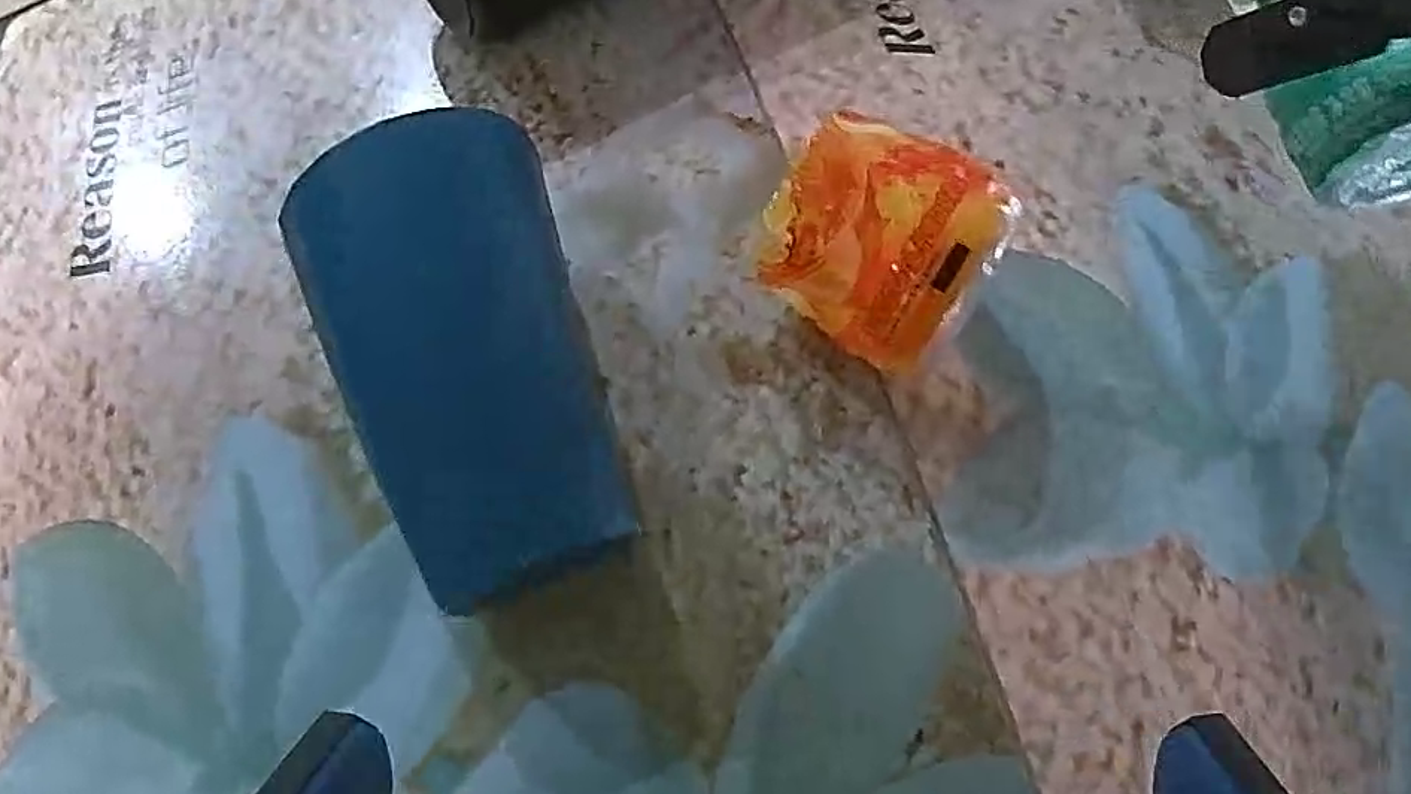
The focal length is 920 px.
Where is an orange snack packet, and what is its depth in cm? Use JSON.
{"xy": [883, 226], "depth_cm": 22.1}
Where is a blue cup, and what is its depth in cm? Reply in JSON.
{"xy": [419, 233], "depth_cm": 19.5}
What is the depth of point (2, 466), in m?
0.222
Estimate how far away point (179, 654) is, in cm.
21.7
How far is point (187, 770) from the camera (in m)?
0.207
